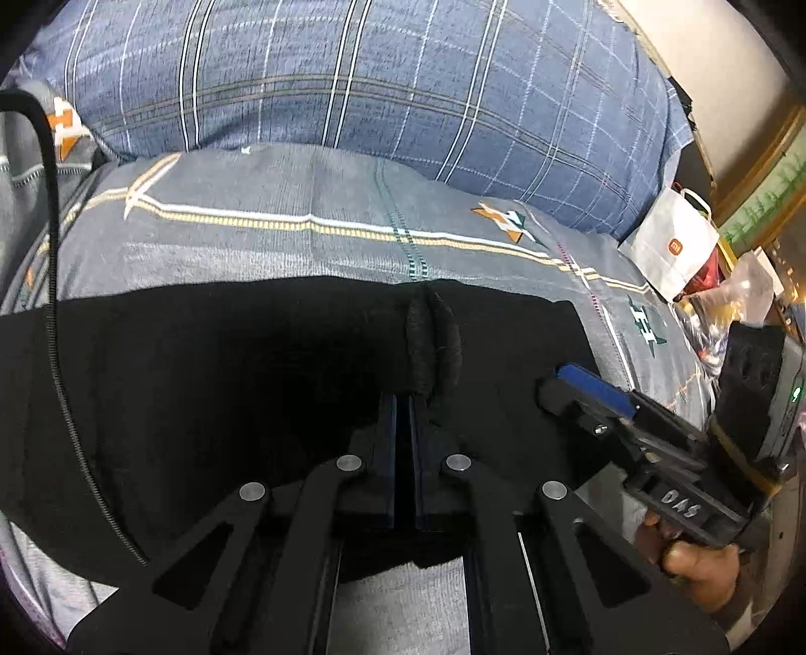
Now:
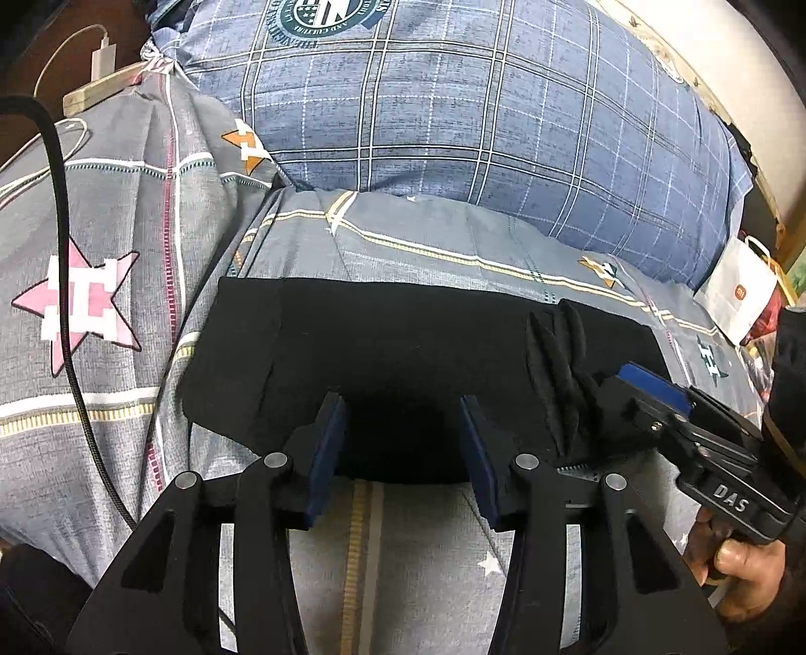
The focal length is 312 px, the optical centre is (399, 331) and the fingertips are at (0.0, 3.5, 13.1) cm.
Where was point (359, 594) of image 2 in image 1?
out of view
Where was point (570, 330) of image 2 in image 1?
[435, 330]
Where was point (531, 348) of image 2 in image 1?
[375, 358]
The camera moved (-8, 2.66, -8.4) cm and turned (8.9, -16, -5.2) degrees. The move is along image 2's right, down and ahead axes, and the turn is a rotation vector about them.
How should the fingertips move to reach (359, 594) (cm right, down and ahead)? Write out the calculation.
Same point in image 1: out of view, so can't triangulate
Estimated depth ≈ 12.6 cm
Right of the camera ≈ -2.2 cm
Down from the camera ≈ 14.6 cm
From the fingertips = (right, down, depth) − fingertips = (-2.2, 14.6, 12.6) − (0.0, 3.5, 13.1) = (-2.2, 11.1, -0.5) cm
Is that point where the fingertips would close? no
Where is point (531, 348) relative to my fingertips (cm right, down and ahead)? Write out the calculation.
Same point in image 1: (375, 358)
Lens distortion: too large to triangulate
Estimated depth ≈ 22.3 cm
Right of the camera ≈ 10.1 cm
Down from the camera ≈ 1.3 cm
From the fingertips = (right, down, depth) − fingertips = (10.1, 1.3, 22.3) − (0.0, 3.5, 13.1) = (10.1, -2.2, 9.2) cm
Is that point where the fingertips would close? no
